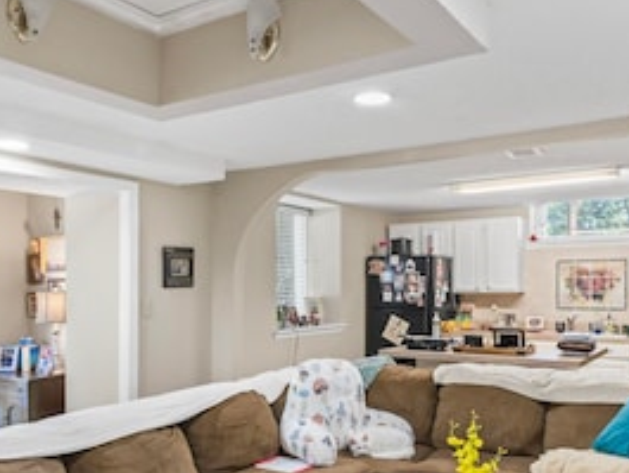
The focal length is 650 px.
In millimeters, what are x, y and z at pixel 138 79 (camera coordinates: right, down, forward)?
(-702, -622, 2669)

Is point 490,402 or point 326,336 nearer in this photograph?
point 490,402

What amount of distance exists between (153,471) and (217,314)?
212 cm

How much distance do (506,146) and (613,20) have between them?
5.23ft

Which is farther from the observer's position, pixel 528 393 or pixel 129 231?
pixel 129 231

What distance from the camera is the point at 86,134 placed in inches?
138

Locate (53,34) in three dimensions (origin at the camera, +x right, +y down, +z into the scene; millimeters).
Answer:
(-906, -696, 2325)

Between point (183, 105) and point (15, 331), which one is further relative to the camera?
point (15, 331)

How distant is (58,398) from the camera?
503 centimetres

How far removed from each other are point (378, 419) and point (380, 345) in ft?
10.3

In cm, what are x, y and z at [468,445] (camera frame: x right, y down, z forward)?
(56, 76, 231)

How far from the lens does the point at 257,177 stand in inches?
188

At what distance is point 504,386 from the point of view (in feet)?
12.3

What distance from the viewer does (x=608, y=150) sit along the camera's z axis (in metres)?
4.25

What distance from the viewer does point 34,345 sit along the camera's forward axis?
519 cm

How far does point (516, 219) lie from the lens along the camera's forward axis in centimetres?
685

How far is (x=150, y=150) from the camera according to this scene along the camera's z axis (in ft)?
12.7

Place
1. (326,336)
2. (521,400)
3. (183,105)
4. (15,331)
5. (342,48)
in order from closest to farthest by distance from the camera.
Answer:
(342,48) < (183,105) < (521,400) < (15,331) < (326,336)

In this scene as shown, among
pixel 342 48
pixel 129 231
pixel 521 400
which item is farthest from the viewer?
pixel 129 231

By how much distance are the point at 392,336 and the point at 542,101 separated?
3673mm

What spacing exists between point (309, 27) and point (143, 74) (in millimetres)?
771

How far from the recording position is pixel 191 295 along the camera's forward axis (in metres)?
4.79

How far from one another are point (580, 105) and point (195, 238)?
9.18 ft
